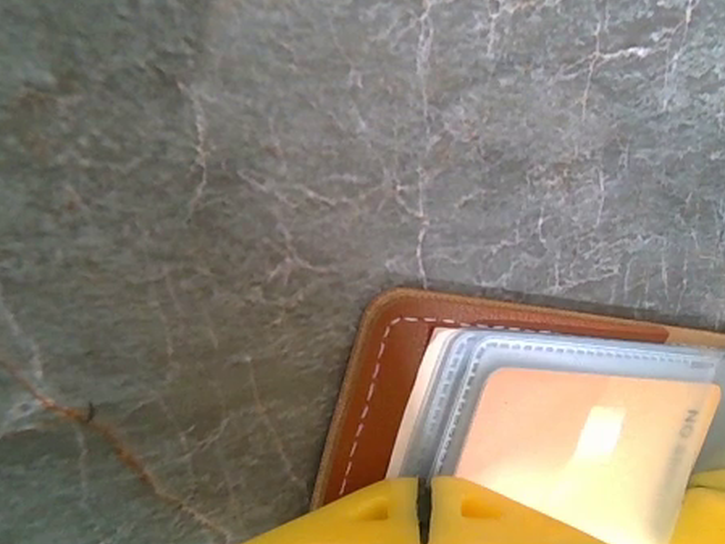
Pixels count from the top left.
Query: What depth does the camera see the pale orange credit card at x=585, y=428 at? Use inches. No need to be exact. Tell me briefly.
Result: About 4 inches.
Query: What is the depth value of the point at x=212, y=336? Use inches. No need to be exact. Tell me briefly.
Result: 3 inches.
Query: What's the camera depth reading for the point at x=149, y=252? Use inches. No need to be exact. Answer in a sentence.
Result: I'd say 3 inches.
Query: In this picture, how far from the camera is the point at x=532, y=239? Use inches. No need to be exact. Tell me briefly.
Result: Somewhere near 4 inches.
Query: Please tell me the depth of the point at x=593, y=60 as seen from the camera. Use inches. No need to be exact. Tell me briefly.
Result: Roughly 3 inches from the viewpoint.
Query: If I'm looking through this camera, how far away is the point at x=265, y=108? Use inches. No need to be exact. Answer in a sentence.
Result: The depth is 3 inches.
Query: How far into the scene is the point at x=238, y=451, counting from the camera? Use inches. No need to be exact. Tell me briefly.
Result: Close to 3 inches.
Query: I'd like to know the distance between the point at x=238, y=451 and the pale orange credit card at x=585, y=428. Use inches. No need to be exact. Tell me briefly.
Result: Just about 2 inches.
